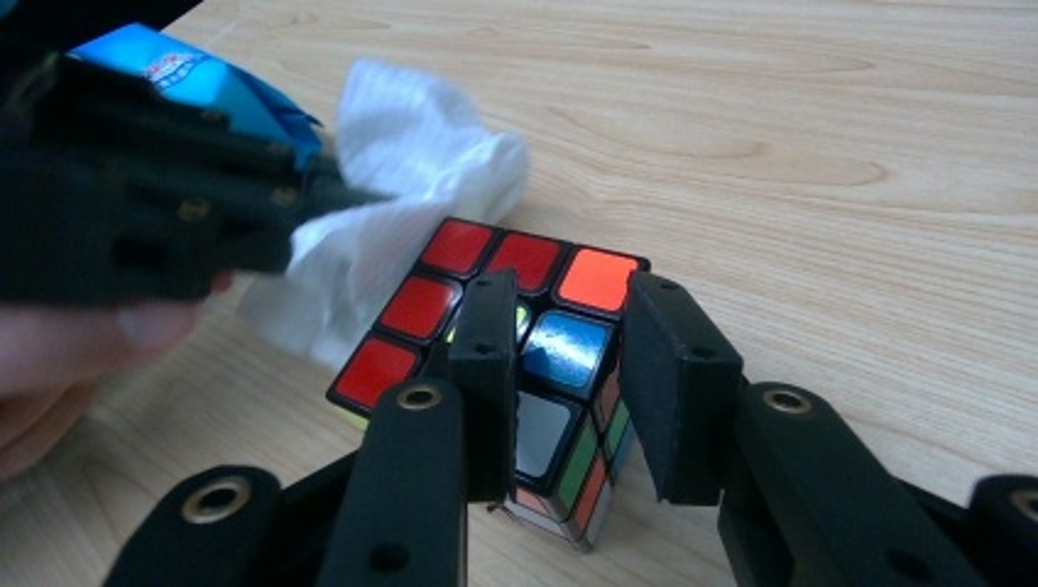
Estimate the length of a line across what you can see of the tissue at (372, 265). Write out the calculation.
True size ~ 8.7 cm
Opposite edges: (325, 365), (456, 88)
Size in the image = sqrt((456 - 325)**2 + (365 - 88)**2) = 306 px
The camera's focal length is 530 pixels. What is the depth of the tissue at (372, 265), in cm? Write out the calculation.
Distance = focal length * true size / size in the image = 530 * 8.7 / 306 = 15.1 cm
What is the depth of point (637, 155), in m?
0.22
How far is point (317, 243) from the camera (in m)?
0.12
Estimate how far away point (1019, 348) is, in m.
0.14
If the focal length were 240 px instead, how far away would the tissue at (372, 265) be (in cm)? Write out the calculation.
Distance = focal length * true size / size in the image = 240 * 8.7 / 306 = 6.8 cm
